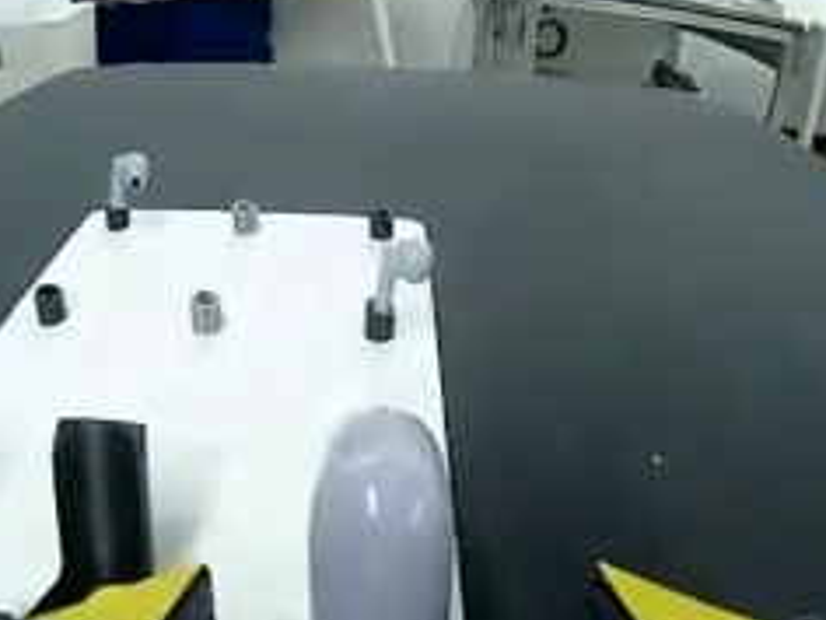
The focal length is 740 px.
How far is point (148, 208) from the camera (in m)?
0.359
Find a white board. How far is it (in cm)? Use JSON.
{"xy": [201, 432], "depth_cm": 20.6}
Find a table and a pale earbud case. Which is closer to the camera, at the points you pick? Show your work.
Table: pixel (817, 366), depth ≈ 27.1 cm
Pale earbud case: pixel (383, 565), depth ≈ 10.5 cm
Comparison: 10.5 < 27.1
Closer to the camera: pale earbud case
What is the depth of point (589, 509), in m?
0.200
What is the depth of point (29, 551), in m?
0.159
